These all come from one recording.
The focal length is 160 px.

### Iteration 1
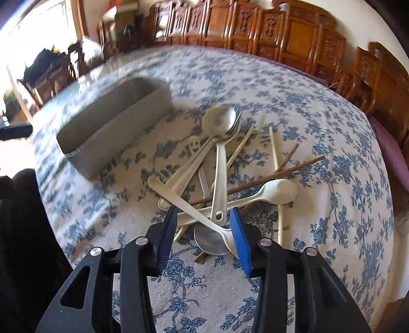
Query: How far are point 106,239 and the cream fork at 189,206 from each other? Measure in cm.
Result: 10.5 cm

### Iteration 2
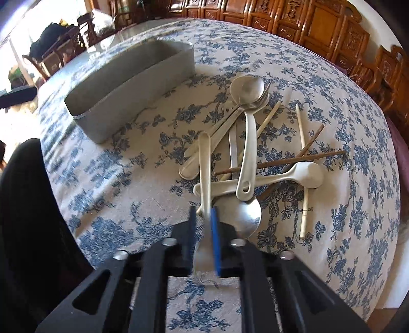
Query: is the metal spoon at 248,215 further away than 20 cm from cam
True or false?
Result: false

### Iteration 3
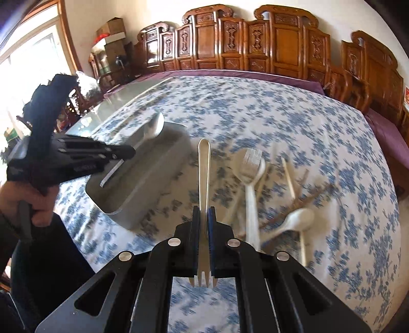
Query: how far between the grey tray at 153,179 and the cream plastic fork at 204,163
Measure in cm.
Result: 11.5 cm

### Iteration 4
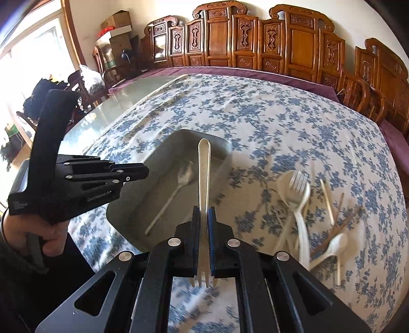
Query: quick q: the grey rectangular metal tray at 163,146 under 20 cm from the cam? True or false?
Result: false
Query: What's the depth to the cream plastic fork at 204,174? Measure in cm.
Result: 14.3 cm
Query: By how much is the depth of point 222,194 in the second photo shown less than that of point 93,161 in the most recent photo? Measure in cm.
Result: 2.6 cm
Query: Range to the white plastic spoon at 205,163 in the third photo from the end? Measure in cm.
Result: 14.8 cm
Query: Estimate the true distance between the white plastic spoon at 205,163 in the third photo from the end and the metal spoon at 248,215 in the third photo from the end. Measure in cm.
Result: 6.1 cm
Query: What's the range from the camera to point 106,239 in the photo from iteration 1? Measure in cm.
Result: 14.3 cm
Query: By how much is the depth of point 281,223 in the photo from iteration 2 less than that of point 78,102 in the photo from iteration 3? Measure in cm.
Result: 104.4 cm
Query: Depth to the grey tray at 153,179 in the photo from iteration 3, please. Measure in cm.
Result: 23.2 cm
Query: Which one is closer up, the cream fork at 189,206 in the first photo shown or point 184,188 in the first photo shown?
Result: the cream fork at 189,206 in the first photo shown
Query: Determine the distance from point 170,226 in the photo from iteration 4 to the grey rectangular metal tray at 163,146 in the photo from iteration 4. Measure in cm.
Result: 14.2 cm
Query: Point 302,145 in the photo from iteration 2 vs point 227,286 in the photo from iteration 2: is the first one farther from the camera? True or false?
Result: true
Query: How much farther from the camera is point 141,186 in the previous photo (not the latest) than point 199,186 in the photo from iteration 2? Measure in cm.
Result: 6.3 cm
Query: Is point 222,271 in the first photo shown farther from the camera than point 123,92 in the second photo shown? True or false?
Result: false
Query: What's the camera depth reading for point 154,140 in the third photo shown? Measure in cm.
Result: 35.6 cm
